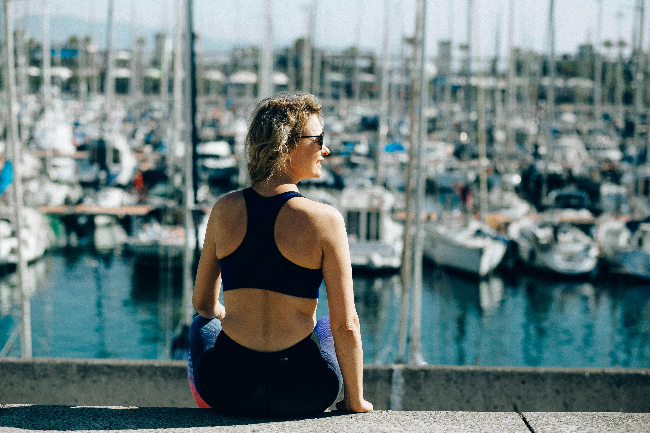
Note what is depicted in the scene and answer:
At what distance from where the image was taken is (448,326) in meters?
18.4

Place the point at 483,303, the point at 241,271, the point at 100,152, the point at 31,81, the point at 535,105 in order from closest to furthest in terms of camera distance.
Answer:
the point at 241,271 → the point at 483,303 → the point at 100,152 → the point at 535,105 → the point at 31,81

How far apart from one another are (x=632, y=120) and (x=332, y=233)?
167 feet

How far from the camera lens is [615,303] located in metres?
21.0

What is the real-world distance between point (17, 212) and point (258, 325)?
7.26m

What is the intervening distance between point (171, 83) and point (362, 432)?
24.2 meters

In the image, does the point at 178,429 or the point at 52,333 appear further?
the point at 52,333

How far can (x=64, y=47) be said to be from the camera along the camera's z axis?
67750 mm

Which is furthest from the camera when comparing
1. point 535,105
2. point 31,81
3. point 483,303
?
point 31,81

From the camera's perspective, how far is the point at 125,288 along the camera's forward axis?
2130cm

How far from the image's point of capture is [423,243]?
23.8 m

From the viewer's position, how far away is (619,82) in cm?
4628

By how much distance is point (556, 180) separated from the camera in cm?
3469

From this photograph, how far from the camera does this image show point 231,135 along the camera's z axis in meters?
44.8

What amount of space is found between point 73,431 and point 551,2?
26.3 metres

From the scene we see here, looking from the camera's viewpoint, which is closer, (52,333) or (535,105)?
(52,333)

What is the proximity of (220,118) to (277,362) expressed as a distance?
50.1 meters

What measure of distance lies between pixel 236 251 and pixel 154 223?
2248 cm

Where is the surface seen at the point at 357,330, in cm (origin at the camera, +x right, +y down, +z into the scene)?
(12, 43, 256)

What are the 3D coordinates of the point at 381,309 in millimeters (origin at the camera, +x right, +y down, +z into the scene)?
(1664, 2749, 19828)

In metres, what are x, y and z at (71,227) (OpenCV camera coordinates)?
(-9.98, 0.43, 26.59)

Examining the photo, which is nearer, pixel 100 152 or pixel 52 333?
pixel 52 333

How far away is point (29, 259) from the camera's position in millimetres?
23562
